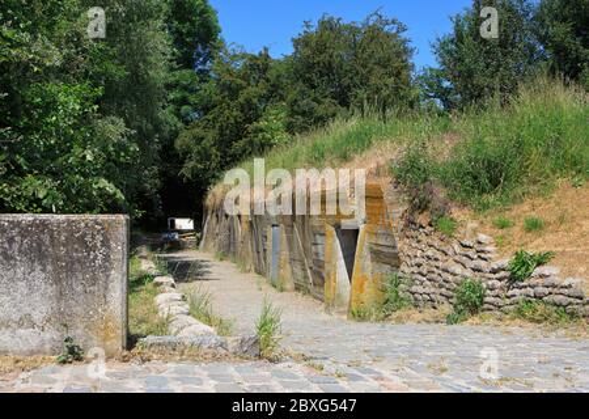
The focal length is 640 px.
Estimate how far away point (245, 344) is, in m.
5.520
